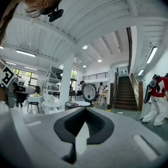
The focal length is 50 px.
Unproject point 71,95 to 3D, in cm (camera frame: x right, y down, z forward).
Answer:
(-93.1, 83.1, 365.0)

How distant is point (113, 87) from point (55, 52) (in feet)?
11.22

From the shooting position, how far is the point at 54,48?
1792mm

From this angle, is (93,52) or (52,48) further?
(93,52)

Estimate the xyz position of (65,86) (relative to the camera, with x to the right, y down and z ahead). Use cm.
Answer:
(-61.2, 7.2, 158.6)

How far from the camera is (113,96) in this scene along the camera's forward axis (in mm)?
2184

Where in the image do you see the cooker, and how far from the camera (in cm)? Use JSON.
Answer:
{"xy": [88, 94], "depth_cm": 72.8}

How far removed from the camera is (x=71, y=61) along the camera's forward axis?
1767 mm

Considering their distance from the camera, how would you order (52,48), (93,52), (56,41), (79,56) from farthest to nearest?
(79,56), (93,52), (52,48), (56,41)

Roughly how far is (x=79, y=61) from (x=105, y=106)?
645.1 centimetres

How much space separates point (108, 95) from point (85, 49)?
16.962 ft

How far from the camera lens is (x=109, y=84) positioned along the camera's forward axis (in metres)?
2.40

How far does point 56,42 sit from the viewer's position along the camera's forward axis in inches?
58.44

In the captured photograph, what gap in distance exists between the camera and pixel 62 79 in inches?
63.42

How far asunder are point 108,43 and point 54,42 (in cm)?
510.8

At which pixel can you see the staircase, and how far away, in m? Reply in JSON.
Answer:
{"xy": [126, 94], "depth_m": 2.491}

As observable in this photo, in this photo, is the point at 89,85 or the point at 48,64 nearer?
the point at 89,85

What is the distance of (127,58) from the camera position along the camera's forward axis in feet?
13.88

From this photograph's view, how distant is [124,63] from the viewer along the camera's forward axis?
4665 millimetres
